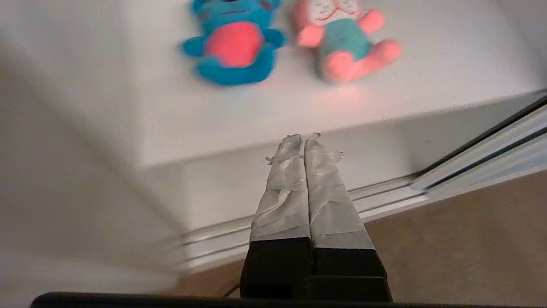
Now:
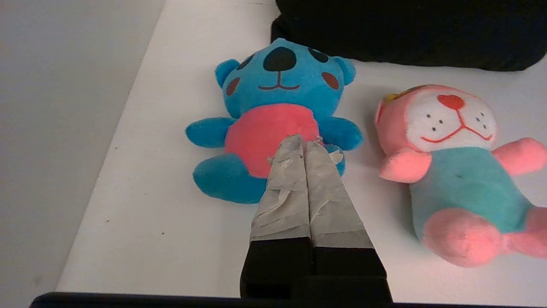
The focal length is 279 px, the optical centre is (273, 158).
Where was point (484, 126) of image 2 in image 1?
[348, 6]
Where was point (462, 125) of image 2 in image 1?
[336, 7]
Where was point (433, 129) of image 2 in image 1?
[321, 12]
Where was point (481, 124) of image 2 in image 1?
[346, 5]
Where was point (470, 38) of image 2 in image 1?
out of view
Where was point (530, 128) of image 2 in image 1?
[391, 7]
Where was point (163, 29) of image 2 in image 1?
out of view
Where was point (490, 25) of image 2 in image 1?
out of view
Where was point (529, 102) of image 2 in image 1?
out of view
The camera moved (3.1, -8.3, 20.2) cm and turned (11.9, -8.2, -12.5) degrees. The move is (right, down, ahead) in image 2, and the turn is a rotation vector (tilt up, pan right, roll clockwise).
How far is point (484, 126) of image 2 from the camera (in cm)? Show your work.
Same point in image 1: (348, 6)
Lens distortion: small
Corrected for the turn = (348, 6) rotated by (-11.9, 8.2, 12.5) degrees = (409, 91)
Disparity in x = 409 - 484 = -75 px
Pixels from centre = 409 - 273 = 136 px
Depth = (focal length × move right - pixels from centre × move ahead) / disparity = (279 × 3.1 - 136 × 20.2) / (-75) = (864.9 - 2747.2) / (-75) = -1882.3 / (-75) = 25.1 cm
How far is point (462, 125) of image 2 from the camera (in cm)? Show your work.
Same point in image 1: (336, 7)
Lens distortion: small
Corrected for the turn = (336, 7) rotated by (-11.9, 8.2, 12.5) degrees = (397, 90)
Disparity in x = 397 - 462 = -65 px
Pixels from centre = 397 - 273 = 124 px
Depth = (focal length × move right - pixels from centre × move ahead) / disparity = (279 × 3.1 - 124 × 20.2) / (-65) = (864.9 - 2504.8) / (-65) = -1639.9 / (-65) = 25.2 cm
